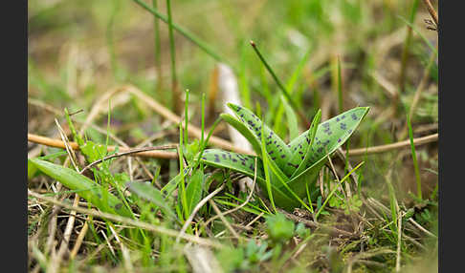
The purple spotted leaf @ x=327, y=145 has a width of 0.9 in.
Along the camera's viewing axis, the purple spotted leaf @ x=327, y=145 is 17.4 in out.
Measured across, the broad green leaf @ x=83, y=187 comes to 0.5 in.
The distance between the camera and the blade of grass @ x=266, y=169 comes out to 16.8 in.
